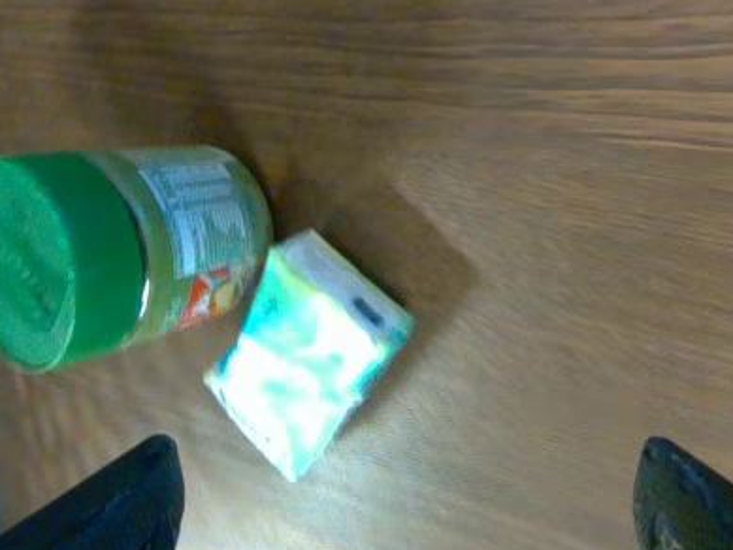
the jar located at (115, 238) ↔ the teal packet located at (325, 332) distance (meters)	0.068
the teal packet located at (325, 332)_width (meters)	0.047
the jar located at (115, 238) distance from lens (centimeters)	17.6
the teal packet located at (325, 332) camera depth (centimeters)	19.4
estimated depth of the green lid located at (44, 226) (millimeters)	171
